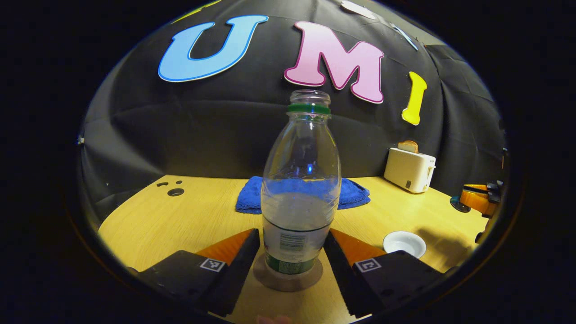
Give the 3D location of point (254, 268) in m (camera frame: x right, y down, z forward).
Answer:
(-0.046, 0.163, 0.146)

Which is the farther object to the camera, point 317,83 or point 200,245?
point 317,83

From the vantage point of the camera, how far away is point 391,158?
0.503m

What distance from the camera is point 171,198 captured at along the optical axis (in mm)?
281

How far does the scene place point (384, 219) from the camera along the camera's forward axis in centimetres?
26.6

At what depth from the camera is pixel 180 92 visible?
26.0 centimetres

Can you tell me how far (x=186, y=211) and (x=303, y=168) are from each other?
0.308 meters

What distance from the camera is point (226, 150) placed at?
375 millimetres

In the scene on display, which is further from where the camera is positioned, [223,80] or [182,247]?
[223,80]

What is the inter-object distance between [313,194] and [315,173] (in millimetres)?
16

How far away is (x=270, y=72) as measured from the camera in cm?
29.3

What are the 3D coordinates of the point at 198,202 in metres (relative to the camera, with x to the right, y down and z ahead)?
(-0.218, 0.105, 0.292)

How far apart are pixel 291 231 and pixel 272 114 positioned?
1.073ft

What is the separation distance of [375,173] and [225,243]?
61.6 cm

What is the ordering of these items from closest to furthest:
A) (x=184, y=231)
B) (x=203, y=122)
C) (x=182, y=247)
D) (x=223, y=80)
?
(x=182, y=247) < (x=184, y=231) < (x=223, y=80) < (x=203, y=122)

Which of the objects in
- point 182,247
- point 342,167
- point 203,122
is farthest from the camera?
point 342,167

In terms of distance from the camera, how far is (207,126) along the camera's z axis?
0.329 m

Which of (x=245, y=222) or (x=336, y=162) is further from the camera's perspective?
(x=245, y=222)

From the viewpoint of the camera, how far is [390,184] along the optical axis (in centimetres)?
48.6

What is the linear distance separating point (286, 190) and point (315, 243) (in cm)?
6.2

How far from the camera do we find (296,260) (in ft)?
0.340

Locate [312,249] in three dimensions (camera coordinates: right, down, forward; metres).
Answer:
(0.021, 0.083, 0.104)

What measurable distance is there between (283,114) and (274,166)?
0.296 meters
